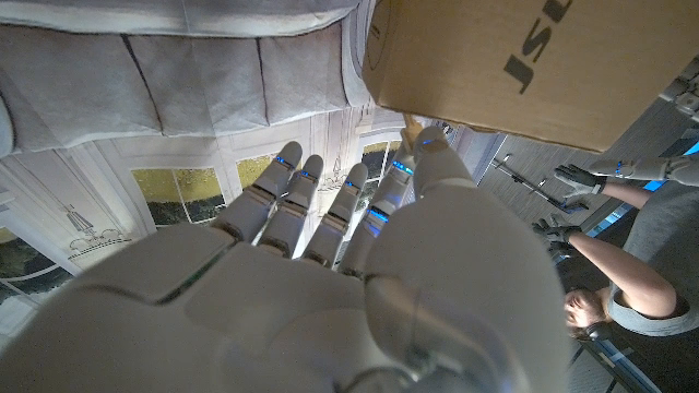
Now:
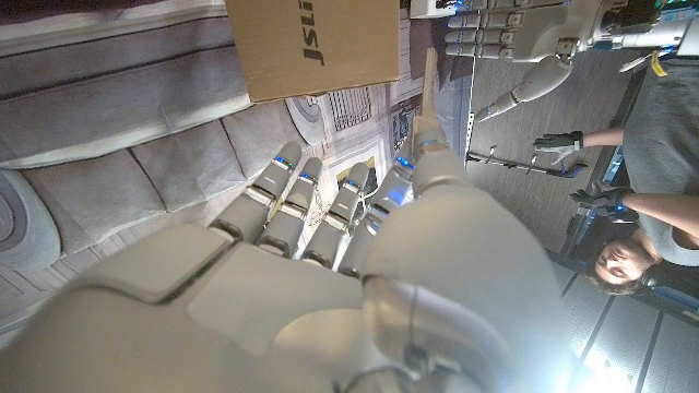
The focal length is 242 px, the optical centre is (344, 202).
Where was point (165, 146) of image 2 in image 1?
[176, 50]
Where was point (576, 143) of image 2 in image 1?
[596, 186]
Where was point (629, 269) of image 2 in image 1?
[580, 317]
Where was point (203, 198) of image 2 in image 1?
[212, 132]
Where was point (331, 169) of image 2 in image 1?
[361, 139]
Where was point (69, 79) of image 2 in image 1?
out of view
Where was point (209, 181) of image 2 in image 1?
[223, 115]
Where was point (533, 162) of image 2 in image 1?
[540, 184]
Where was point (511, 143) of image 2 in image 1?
[528, 158]
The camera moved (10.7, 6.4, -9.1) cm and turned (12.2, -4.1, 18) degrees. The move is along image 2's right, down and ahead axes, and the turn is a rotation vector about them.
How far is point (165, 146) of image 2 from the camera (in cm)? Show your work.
Match in image 1: (176, 50)
Lens distortion: small, but non-square pixels can throw off triangulation
Depth: about 52.0 cm
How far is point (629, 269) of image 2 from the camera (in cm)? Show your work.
Match in image 1: (580, 317)
Lens distortion: small, but non-square pixels can throw off triangulation
Depth: about 108.7 cm
